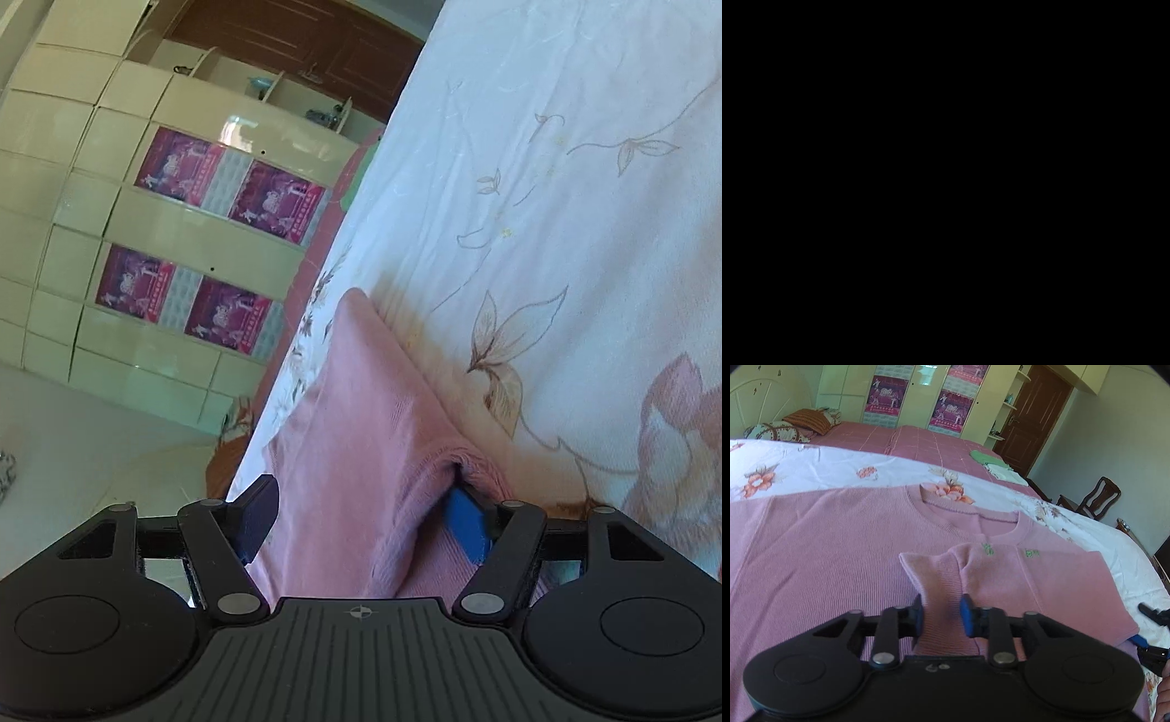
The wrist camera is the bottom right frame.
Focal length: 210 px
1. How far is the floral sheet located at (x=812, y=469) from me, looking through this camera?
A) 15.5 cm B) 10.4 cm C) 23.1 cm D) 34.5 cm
C) 23.1 cm
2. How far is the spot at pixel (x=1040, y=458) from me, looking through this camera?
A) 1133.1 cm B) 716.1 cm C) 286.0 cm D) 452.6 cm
C) 286.0 cm
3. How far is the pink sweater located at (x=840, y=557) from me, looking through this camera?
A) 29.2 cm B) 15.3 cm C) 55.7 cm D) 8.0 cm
B) 15.3 cm
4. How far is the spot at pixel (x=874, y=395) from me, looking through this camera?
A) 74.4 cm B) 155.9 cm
B) 155.9 cm
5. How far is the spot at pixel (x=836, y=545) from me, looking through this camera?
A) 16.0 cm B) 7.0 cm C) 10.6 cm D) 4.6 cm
A) 16.0 cm
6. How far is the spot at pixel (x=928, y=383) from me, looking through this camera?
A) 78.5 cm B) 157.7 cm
B) 157.7 cm
